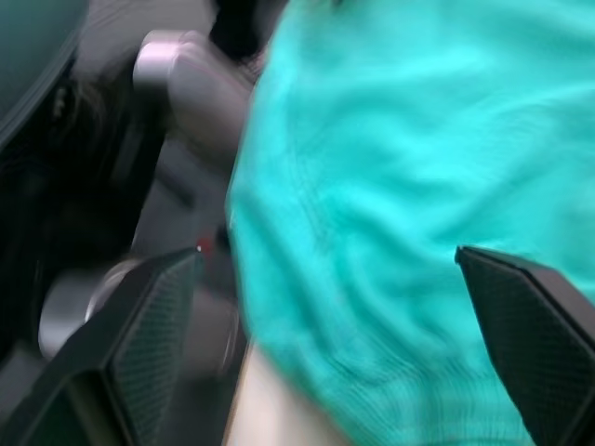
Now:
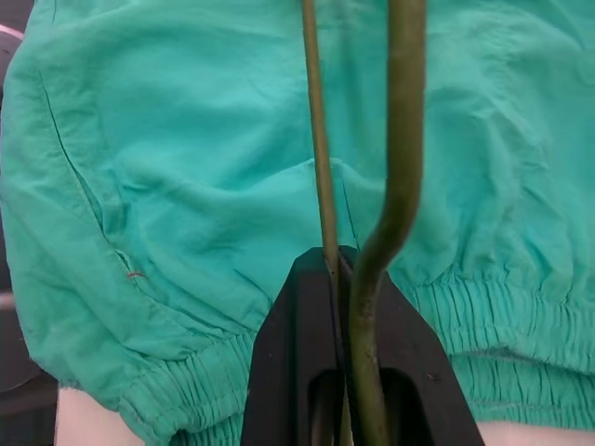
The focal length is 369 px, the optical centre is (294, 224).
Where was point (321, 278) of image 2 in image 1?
on the gripper
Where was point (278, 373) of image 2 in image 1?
on the gripper
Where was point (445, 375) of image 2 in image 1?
on the gripper
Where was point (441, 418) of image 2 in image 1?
on the gripper
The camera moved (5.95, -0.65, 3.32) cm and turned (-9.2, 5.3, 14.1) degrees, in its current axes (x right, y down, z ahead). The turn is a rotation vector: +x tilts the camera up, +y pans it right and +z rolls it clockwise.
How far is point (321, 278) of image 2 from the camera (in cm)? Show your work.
In image 1: it moves with the camera, so can't triangulate
Depth ≈ 7.5 cm
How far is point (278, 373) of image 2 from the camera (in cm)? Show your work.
In image 1: it moves with the camera, so can't triangulate
Depth ≈ 6.0 cm
